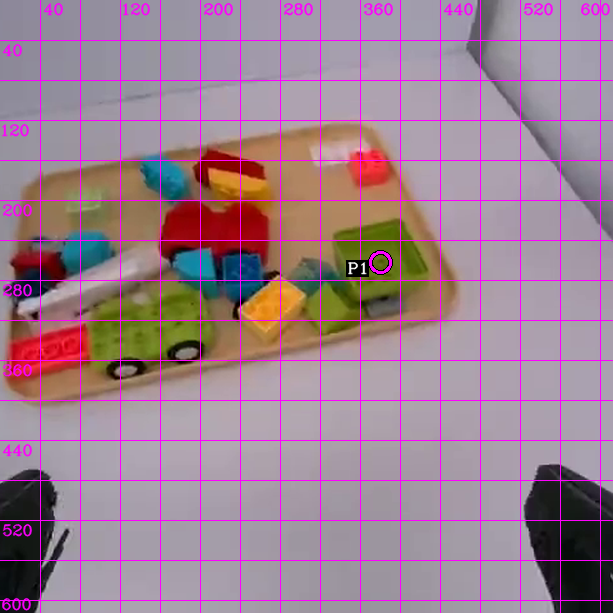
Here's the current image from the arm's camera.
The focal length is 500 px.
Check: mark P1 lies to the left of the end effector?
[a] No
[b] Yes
a
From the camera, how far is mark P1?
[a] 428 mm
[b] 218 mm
a
